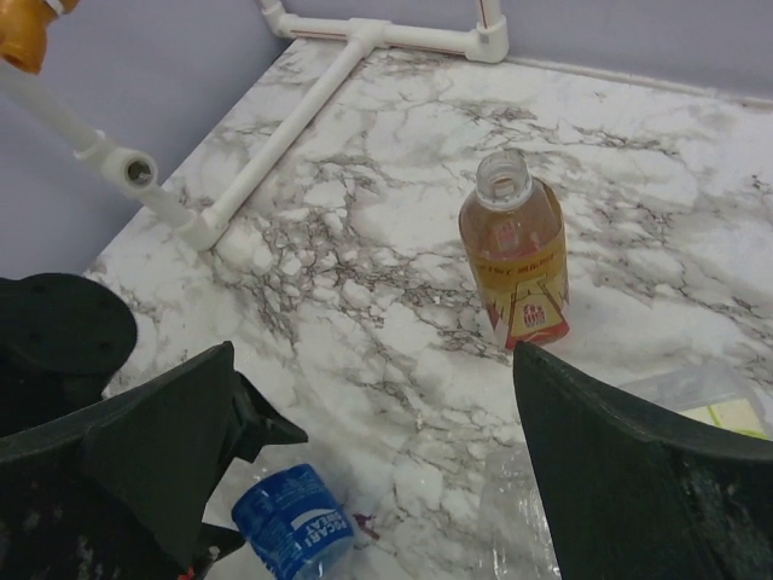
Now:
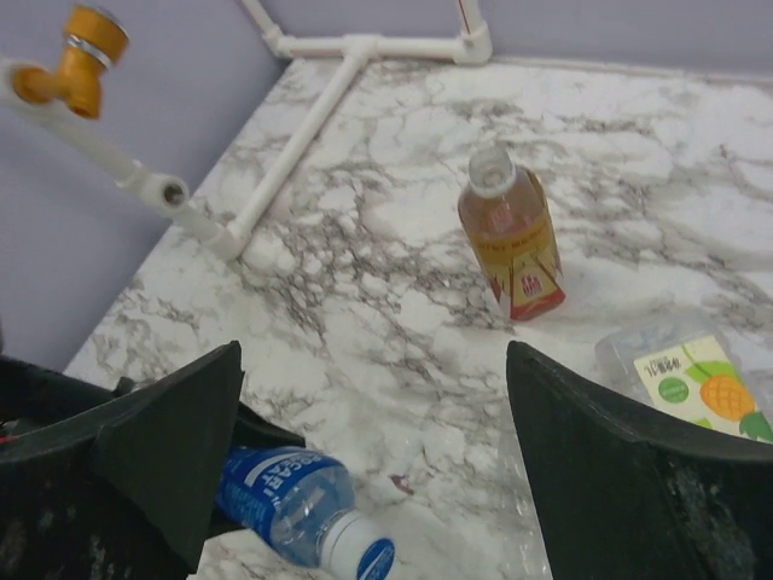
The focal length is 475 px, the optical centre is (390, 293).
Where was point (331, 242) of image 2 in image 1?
[314, 241]
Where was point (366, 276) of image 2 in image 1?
[349, 283]
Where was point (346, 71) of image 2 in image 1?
[348, 57]
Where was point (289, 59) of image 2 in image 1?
[289, 39]
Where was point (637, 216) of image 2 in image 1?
[655, 246]
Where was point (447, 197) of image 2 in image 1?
[446, 204]
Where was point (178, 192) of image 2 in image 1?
[144, 170]
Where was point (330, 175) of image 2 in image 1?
[320, 168]
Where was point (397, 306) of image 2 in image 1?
[380, 320]
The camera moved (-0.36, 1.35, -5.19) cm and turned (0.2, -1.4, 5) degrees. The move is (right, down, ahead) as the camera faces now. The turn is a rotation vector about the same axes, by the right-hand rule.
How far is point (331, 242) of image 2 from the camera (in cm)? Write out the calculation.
Same point in image 1: (314, 241)
Lens distortion: small
With the camera's turn undone = (314, 241) rotated by (-0.2, 1.4, -5) degrees = (322, 249)
Parallax in x = 322 - 331 = -9 px, too small to triangulate
Depth by eye: about 57.8 cm
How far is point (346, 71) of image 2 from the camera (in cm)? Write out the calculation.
Same point in image 1: (348, 57)
Lens distortion: small
With the camera's turn undone = (348, 57) rotated by (-0.2, 1.4, -5) degrees = (339, 64)
Parallax in x = 339 - 346 = -7 px, too small to triangulate
Depth by eye: about 68.7 cm
